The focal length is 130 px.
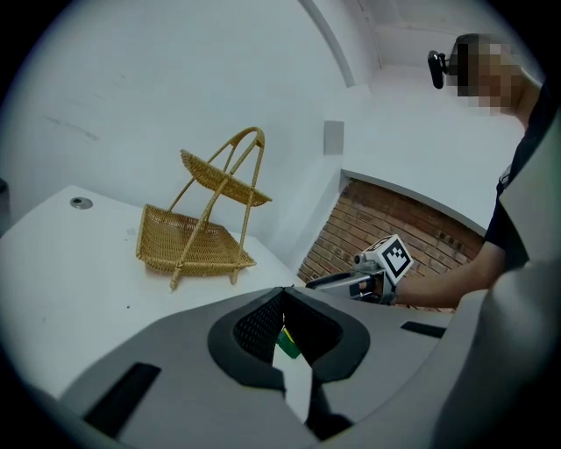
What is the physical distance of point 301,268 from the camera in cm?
97.7

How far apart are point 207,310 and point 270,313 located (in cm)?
4.3

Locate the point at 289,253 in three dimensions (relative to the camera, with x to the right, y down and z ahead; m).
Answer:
(0.052, 0.192, 0.847)

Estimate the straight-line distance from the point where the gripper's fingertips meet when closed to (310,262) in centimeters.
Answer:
88.8

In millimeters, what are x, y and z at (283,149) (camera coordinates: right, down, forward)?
(10, -397, 646)

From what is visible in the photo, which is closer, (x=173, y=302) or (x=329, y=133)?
(x=173, y=302)

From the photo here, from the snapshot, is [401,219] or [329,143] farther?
[329,143]

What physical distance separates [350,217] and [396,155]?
501 millimetres

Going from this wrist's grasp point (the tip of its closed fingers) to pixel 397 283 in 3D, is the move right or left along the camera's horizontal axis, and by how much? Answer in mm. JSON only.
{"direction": "right", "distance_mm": 185}

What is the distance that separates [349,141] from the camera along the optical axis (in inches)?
29.26

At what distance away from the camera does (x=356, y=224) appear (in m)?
0.821

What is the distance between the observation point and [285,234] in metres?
0.874

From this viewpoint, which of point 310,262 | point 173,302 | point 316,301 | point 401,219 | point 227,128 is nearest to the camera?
point 316,301

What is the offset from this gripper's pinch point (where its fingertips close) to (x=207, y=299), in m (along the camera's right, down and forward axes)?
(-0.148, 0.088, 0.100)

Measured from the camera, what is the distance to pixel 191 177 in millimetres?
429

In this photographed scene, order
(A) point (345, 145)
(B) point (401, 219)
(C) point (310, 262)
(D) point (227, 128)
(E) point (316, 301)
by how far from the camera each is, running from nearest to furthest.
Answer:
(E) point (316, 301)
(D) point (227, 128)
(B) point (401, 219)
(A) point (345, 145)
(C) point (310, 262)

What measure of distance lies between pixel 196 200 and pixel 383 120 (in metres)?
1.270

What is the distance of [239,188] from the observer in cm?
23.9

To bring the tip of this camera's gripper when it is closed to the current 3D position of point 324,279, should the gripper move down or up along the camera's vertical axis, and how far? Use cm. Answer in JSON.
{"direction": "down", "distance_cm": 5.9}

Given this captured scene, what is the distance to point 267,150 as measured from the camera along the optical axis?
0.593 metres

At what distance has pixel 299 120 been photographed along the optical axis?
0.615 m

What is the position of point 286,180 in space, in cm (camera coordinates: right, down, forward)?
(2.6, -25.9, 75.2)

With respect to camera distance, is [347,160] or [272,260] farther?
[347,160]

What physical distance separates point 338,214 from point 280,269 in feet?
2.064

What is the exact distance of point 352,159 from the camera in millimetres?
764

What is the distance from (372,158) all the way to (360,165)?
93mm

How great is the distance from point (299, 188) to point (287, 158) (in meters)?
0.228
